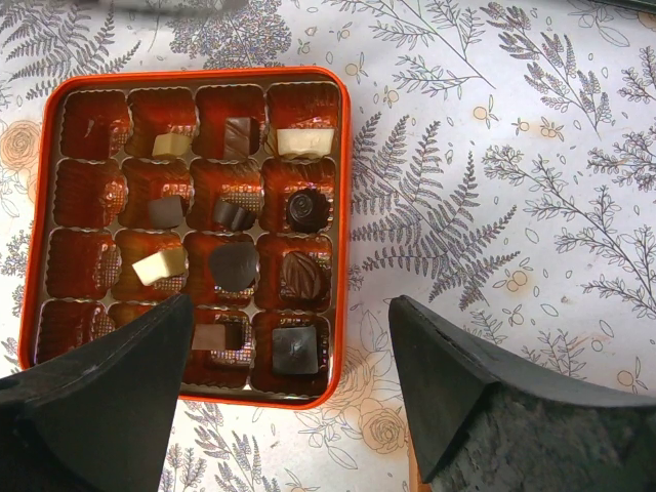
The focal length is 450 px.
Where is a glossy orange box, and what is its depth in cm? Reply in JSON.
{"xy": [108, 112], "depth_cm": 29.4}
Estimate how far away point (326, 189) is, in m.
0.283
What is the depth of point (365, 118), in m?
0.294
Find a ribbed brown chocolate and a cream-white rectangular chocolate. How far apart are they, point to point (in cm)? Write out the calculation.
Ribbed brown chocolate: at (304, 282), depth ≈ 27.2 cm
Cream-white rectangular chocolate: at (162, 265), depth ≈ 26.6 cm
Gap in the image plane ≈ 8.6 cm
Depth gap = 27.2 − 26.6 = 0.6 cm
Distance = √(gap in the image plane² + depth gap²) = √(8.6² + 0.6²) = 8.6 cm
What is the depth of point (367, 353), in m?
0.277
